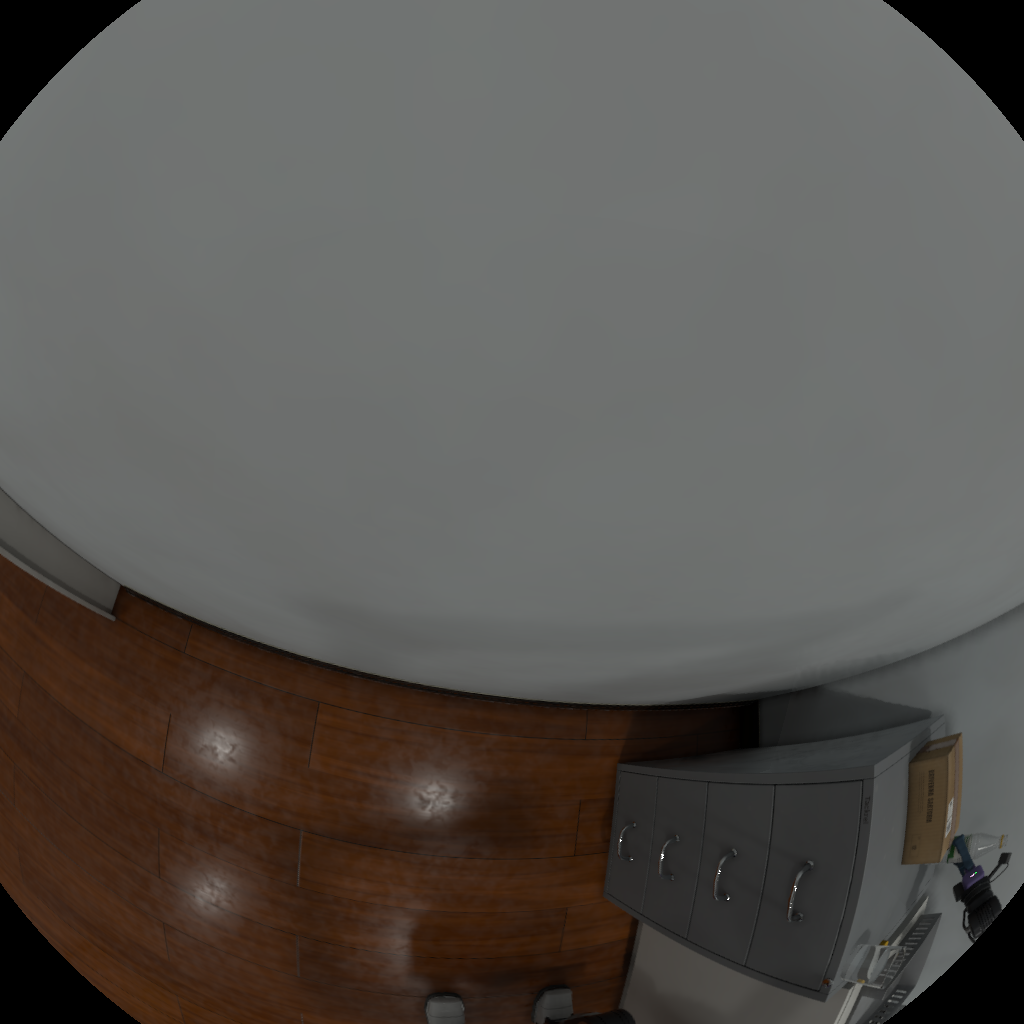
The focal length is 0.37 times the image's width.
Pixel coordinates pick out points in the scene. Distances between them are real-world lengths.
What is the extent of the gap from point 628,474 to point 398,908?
1.206 m

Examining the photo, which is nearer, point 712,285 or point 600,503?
point 712,285

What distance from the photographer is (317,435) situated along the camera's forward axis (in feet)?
0.347

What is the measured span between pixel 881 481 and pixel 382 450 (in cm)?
17.3

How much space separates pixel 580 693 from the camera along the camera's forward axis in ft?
2.286

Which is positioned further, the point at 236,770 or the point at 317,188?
the point at 236,770

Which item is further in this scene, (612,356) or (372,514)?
(372,514)

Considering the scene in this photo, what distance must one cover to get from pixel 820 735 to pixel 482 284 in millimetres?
1408

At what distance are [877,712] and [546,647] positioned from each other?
1127 millimetres

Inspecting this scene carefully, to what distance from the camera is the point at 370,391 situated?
9.0cm

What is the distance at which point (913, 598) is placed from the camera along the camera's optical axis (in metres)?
0.189

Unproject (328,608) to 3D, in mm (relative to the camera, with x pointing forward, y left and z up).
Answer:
(298, 160, -84)

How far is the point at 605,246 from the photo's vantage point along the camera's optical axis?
0.054m

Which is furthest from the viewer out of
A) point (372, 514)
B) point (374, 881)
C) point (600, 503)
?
point (374, 881)

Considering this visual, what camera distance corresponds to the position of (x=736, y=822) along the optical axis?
1.575 feet

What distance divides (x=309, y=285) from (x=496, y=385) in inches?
1.93

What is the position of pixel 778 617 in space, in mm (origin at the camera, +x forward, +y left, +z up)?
(220, -192, -76)

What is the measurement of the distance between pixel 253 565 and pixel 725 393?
0.951 feet

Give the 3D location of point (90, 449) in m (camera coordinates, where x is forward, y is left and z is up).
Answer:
(0.119, 0.243, 0.036)

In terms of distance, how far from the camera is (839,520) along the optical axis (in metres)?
0.114

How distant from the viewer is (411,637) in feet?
1.144

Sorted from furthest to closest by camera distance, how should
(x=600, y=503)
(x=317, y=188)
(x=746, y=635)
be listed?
(x=746, y=635)
(x=600, y=503)
(x=317, y=188)

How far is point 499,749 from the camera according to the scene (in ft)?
2.952
